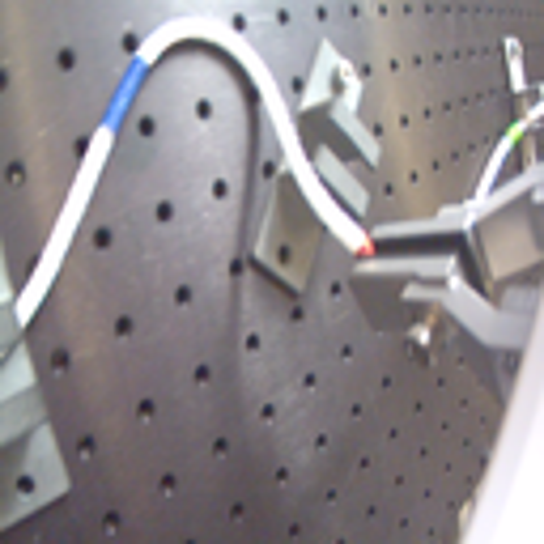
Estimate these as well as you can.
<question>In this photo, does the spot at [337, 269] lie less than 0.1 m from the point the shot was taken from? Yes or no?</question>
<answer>No.</answer>
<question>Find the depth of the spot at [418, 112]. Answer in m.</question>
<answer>Roughly 0.247 m.</answer>
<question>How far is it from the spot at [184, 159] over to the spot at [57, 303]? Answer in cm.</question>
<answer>Roughly 6.1 cm.</answer>
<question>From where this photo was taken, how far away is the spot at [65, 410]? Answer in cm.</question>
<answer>Roughly 13.7 cm.</answer>
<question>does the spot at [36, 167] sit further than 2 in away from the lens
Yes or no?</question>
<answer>Yes.</answer>
